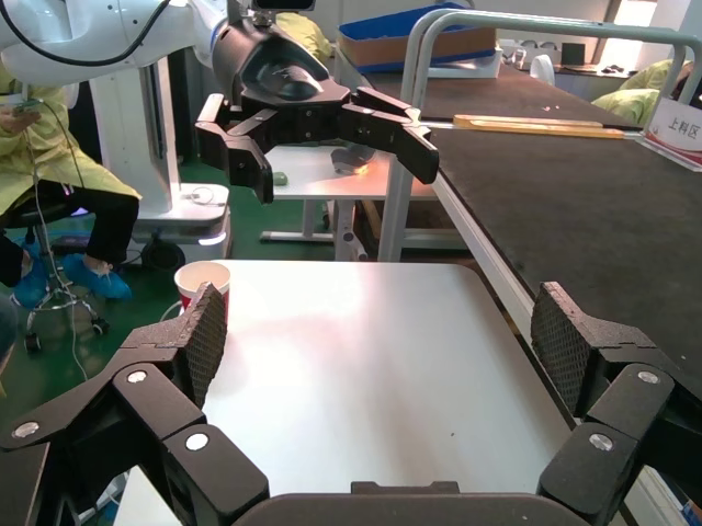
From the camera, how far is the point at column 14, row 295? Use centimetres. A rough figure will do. I'd estimate 191 centimetres.
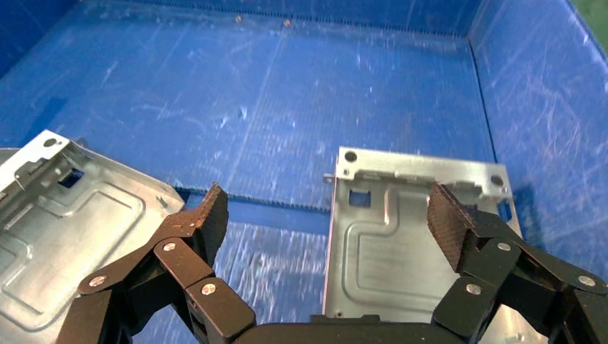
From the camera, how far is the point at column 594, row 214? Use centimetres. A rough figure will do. I'd estimate 19 centimetres.
